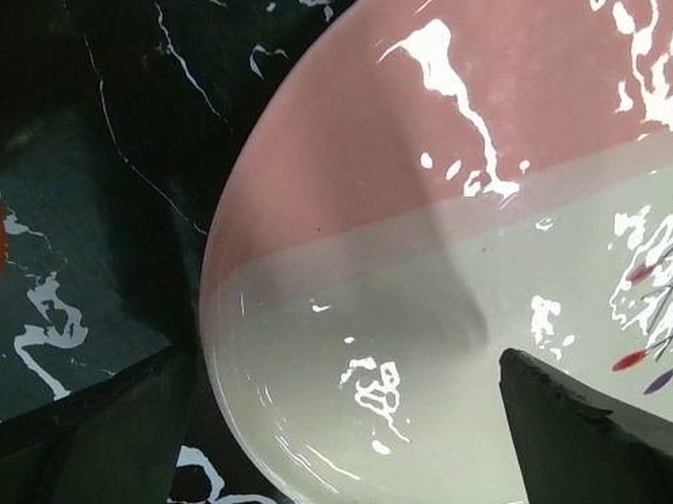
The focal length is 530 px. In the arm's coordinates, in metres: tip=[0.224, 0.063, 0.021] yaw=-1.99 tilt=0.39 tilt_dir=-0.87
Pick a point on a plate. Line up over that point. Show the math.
Plate: at (470, 180)
Going straight down, the gripper lands at: (347, 353)
Gap right in the picture ≈ 0.031 m
Gap up in the picture ≈ 0.050 m
Picture right, in the arm's axes = (cos(yaw), sin(yaw)) = (cos(-1.99), sin(-1.99)) = (-0.407, -0.913)
Picture up, in the arm's axes = (-sin(yaw), cos(yaw)) = (0.913, -0.407)
Move = gap right * picture right + gap up * picture up = 0.031 * (-0.407, -0.913) + 0.050 * (0.913, -0.407) = (0.033, -0.049) m
Target = tip + move = (0.224, 0.063) + (0.033, -0.049) = (0.257, 0.014) m
Distance to move = sqrt(0.033^2 + (-0.049)^2) = 0.059 m
Lined up before the move (within 0.02 m)? 0.059 >= 0.02, so no
